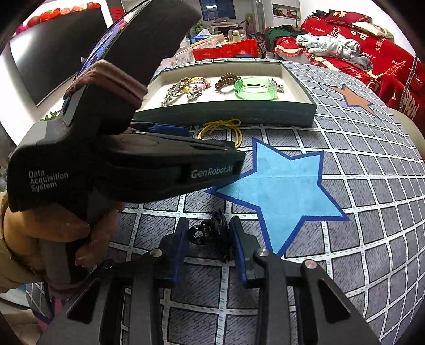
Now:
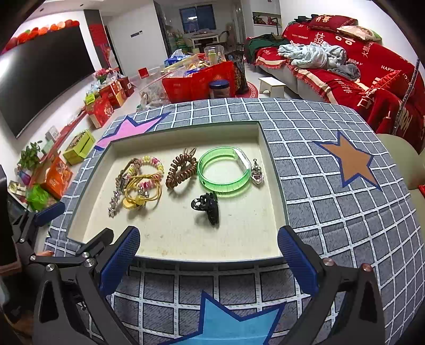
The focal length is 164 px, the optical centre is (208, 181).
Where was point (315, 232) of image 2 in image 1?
[331, 119]
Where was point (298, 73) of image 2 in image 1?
[314, 60]
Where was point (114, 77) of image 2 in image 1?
hidden
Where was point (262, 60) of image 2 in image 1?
[281, 48]
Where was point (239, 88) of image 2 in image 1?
hidden
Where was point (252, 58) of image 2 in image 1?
[271, 46]
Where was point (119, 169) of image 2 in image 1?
[168, 88]
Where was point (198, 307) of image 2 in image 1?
[251, 148]
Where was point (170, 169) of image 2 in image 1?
[218, 81]
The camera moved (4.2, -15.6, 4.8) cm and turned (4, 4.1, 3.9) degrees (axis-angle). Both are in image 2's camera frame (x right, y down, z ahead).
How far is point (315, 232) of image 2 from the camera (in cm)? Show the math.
Same point in image 1: (331, 119)
Lens distortion: too large to triangulate
Estimated depth ≈ 15.8 cm
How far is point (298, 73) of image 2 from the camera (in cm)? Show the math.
Same point in image 1: (314, 60)
Lens distortion: too large to triangulate
Estimated depth ≈ 101.7 cm
